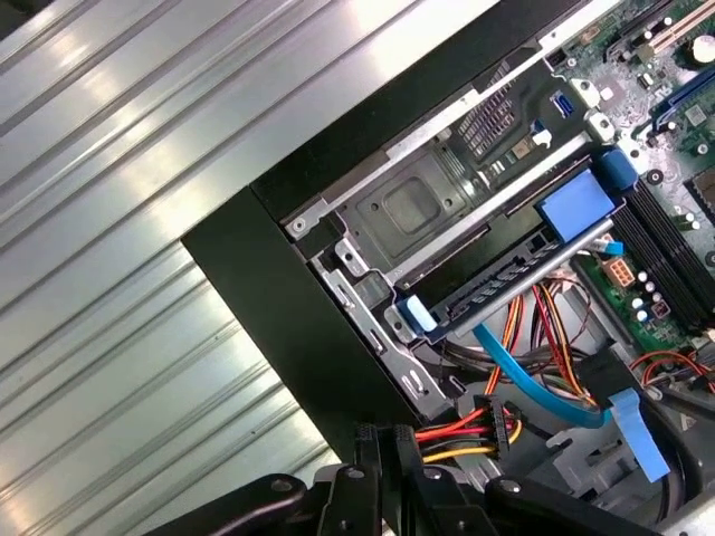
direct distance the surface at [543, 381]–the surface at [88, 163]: 38.8 cm.
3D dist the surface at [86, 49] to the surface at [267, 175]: 28.9 cm.
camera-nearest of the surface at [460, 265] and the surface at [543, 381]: The surface at [460, 265].
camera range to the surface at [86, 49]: 34.9 cm.
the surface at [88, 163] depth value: 35.2 cm.
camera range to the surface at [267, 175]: 17.3 cm.
